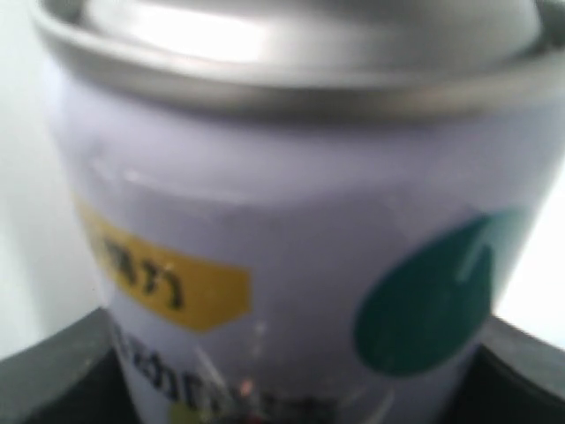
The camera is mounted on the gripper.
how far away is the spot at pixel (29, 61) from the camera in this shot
Roughly 54.7 cm
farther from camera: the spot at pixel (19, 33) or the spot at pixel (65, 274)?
The spot at pixel (65, 274)
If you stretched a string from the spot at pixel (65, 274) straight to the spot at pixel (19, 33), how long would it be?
Roughly 35.4 cm
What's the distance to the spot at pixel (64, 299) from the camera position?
Roughly 69.9 cm
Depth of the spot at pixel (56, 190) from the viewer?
Roughly 62.3 cm
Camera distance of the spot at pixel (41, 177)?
Roughly 61.0 cm
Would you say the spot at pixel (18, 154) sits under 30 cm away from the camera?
No
